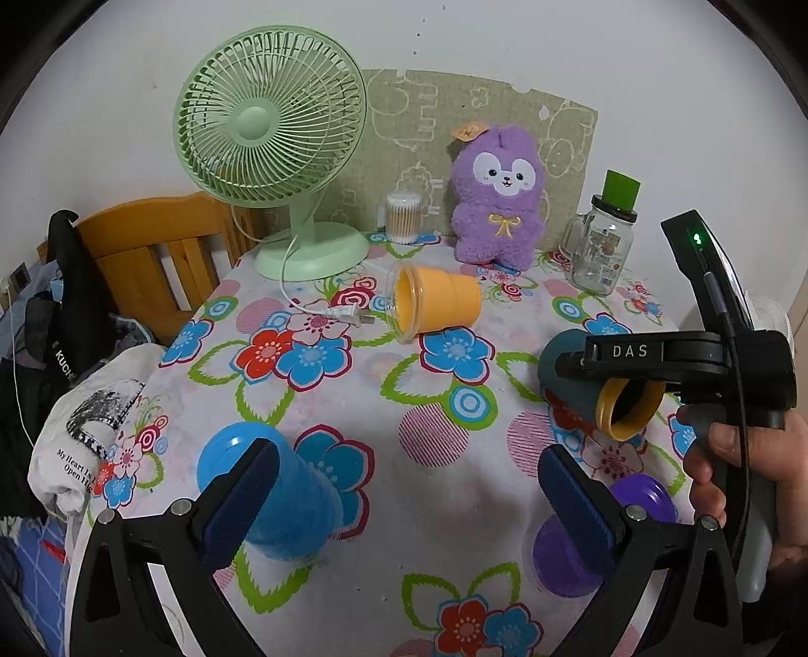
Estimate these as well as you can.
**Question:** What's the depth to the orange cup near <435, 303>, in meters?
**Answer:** I'd say 0.274 meters.

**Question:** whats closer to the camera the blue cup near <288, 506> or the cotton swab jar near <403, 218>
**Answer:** It's the blue cup.

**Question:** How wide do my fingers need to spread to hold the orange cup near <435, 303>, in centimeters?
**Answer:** Somewhere near 6.1 centimeters.

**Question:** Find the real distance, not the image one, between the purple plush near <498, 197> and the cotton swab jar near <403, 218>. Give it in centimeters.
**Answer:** It's about 15.1 centimeters.

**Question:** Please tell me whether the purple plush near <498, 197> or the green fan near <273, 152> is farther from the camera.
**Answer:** It would be the purple plush.

